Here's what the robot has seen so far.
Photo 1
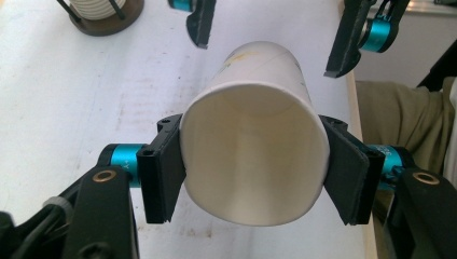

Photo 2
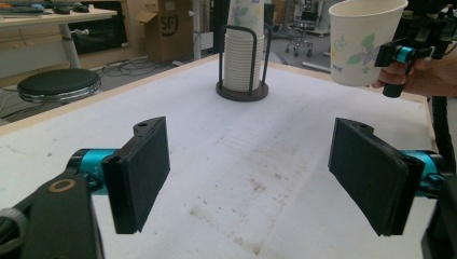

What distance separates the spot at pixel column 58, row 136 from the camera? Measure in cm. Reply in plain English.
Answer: The distance from the camera to the spot at pixel column 58, row 136 is 32.5 cm.
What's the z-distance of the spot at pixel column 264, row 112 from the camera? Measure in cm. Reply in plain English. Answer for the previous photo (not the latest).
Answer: The depth at the spot at pixel column 264, row 112 is 15.5 cm.
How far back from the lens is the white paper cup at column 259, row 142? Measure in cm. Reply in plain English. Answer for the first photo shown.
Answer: In camera coordinates, the white paper cup at column 259, row 142 has a depth of 13.8 cm.
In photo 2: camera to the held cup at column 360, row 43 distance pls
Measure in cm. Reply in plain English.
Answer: The z-distance from the camera to the held cup at column 360, row 43 is 24.0 cm.
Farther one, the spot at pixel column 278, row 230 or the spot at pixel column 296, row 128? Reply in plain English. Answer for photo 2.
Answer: Of the spot at pixel column 278, row 230 and the spot at pixel column 296, row 128, the one with the larger depth is the spot at pixel column 296, row 128.
